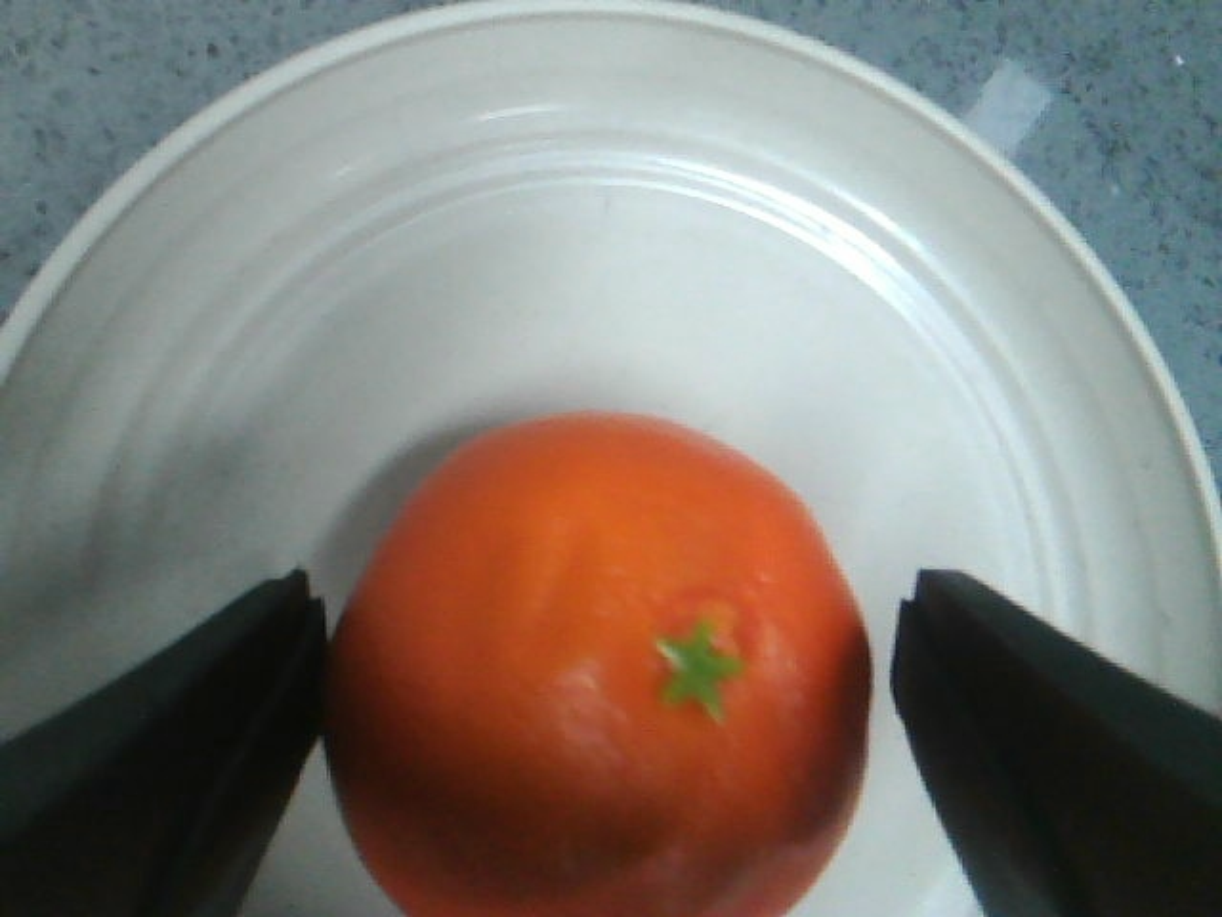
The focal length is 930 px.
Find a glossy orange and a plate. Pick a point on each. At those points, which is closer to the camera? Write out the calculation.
Glossy orange: pixel (531, 765), depth: about 9.3 cm
Plate: pixel (468, 218), depth: about 16.5 cm
Compare the depths: 9.3 < 16.5
Closer to the camera: glossy orange
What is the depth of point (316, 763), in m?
0.140
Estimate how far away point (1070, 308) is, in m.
0.172
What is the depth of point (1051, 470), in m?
0.178
